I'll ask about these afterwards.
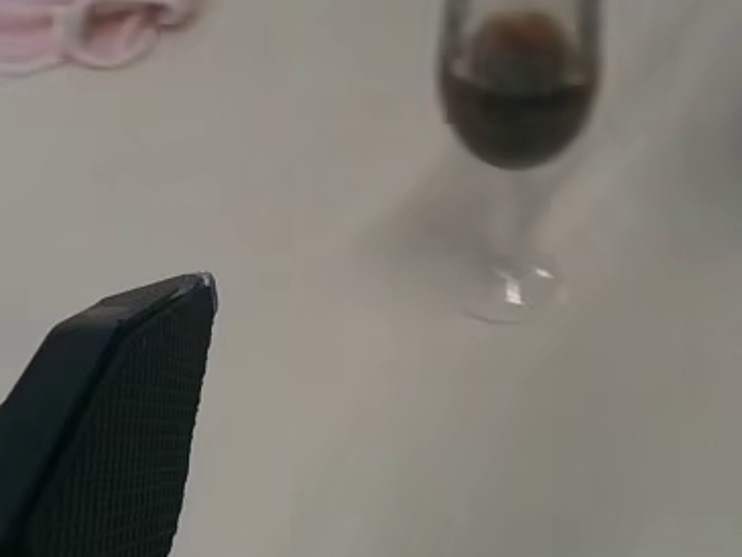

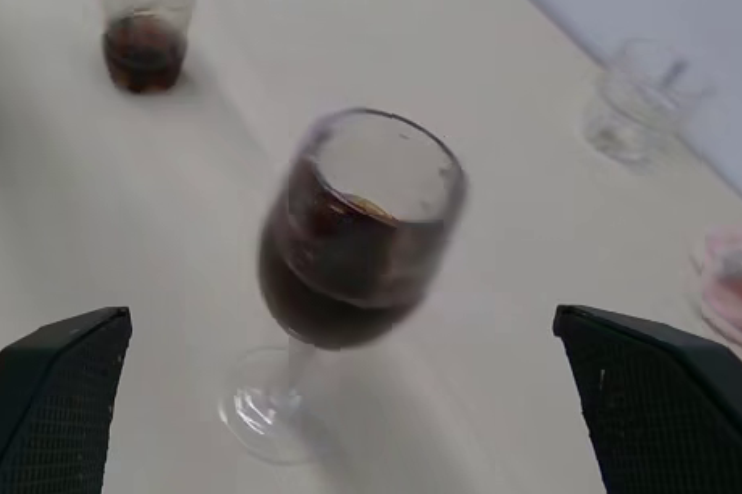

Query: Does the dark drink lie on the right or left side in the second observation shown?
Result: left
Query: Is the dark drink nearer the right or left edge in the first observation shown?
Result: right
